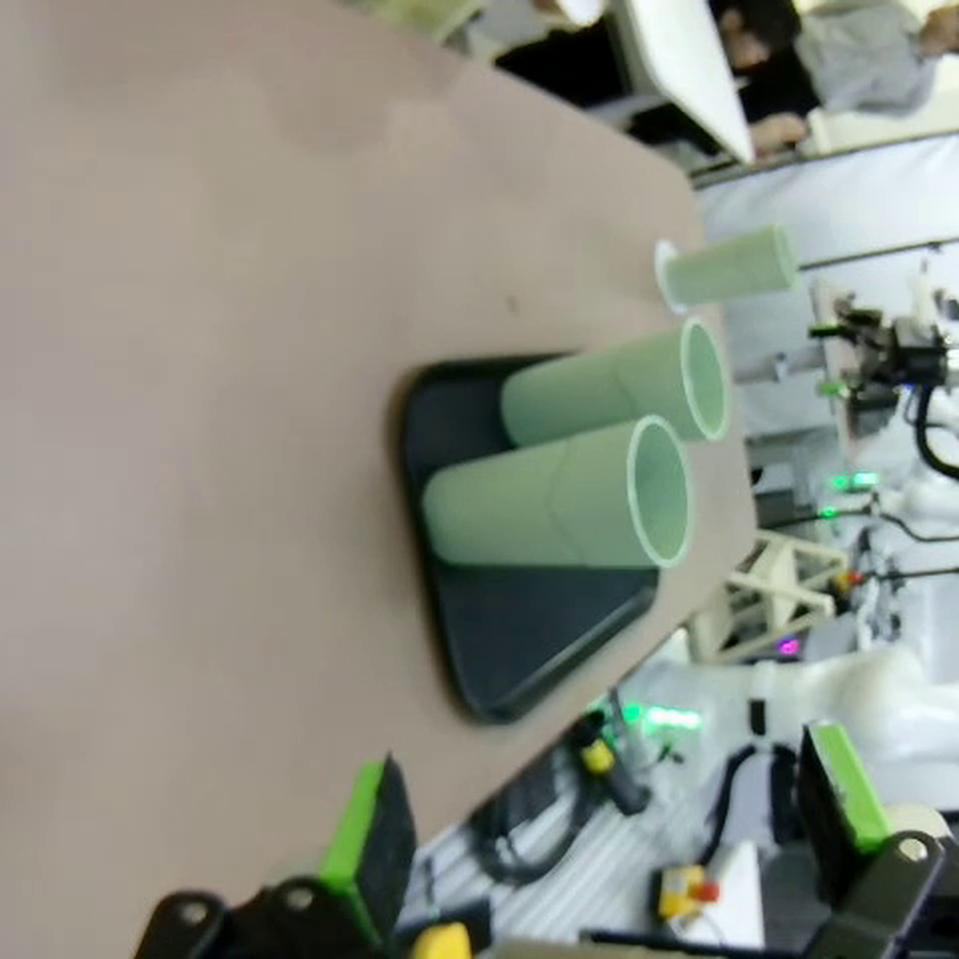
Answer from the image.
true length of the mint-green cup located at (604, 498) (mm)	172
